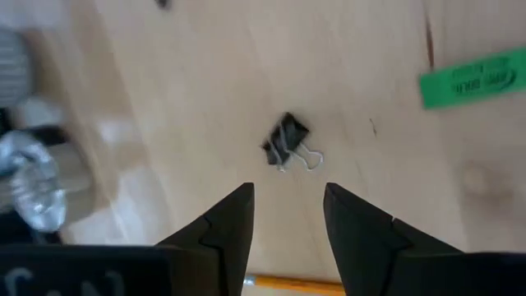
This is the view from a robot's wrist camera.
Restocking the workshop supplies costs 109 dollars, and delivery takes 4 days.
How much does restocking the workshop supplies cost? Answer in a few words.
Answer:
109 dollars
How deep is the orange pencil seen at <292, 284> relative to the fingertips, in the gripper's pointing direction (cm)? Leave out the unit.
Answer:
6.3
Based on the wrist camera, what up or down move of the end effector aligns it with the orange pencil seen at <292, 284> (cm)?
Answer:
11.4 down
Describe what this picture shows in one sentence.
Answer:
A dark two-fingered gripper is above a light wooden surface with a small black binder clip in the middle, a green object at the right, an orange stick-like object at the bottom and blurry metallic items at the left.
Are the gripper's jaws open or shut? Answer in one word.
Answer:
Open
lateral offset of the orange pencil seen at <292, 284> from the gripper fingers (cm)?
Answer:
1.1 to the right
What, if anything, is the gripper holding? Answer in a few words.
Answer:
Nothing at all
